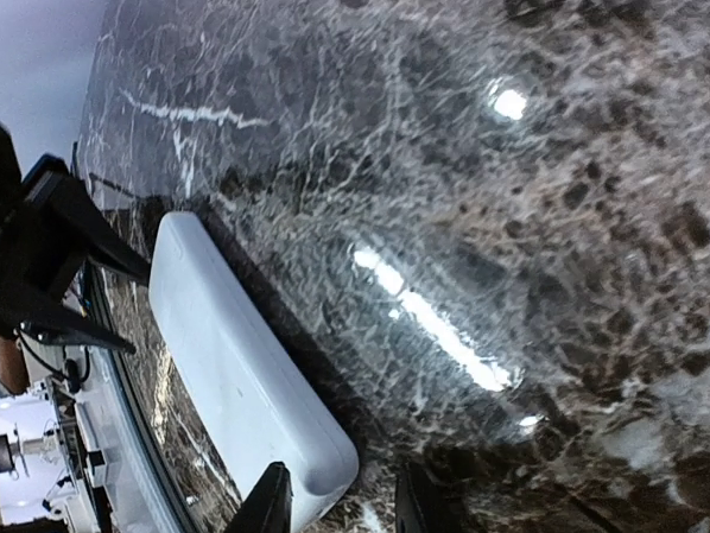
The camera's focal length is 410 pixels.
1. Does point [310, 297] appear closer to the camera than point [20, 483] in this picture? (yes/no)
yes
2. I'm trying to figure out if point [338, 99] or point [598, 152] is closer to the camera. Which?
point [598, 152]
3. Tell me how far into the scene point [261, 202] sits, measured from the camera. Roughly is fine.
5 inches
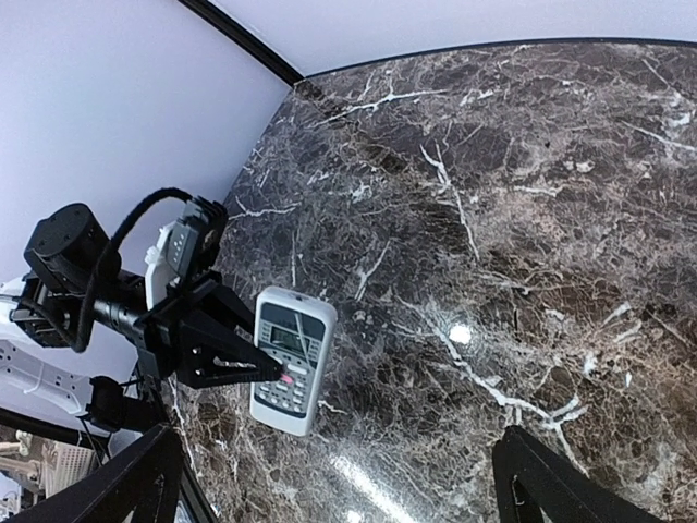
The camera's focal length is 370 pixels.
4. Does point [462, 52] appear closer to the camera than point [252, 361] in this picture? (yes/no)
no
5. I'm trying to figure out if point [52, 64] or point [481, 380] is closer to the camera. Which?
point [481, 380]
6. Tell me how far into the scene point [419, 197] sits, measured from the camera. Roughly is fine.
15 inches
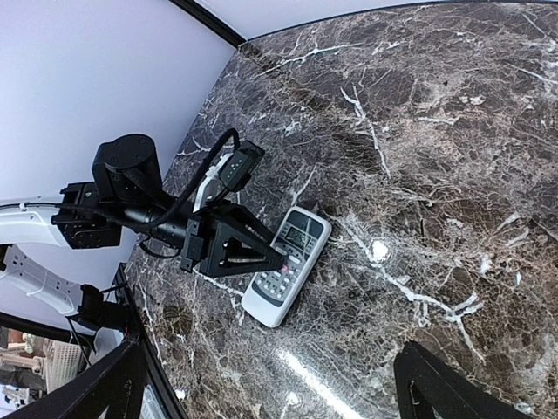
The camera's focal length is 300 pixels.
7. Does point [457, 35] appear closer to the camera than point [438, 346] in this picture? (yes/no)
no
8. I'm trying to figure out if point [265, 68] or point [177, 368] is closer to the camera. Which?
point [177, 368]
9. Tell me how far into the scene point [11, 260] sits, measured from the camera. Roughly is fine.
14 inches
